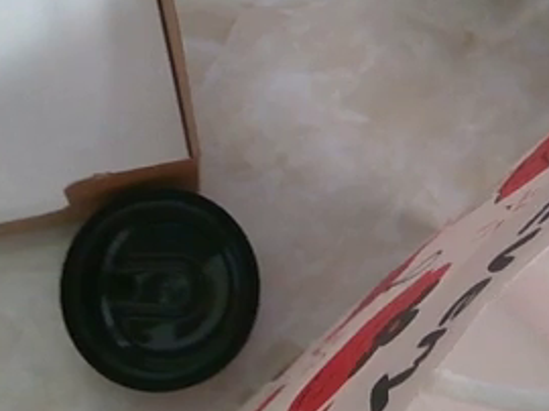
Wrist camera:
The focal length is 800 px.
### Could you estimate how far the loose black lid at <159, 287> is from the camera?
14.6 inches

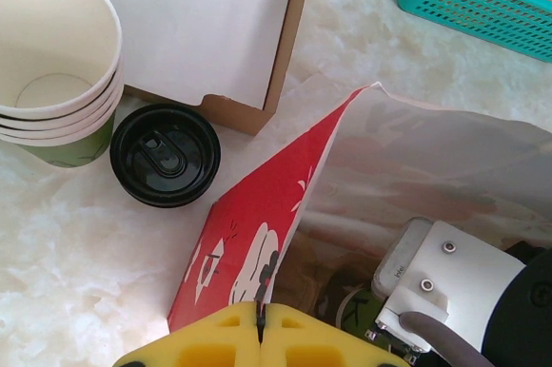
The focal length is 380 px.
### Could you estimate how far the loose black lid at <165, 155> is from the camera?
12.9 inches

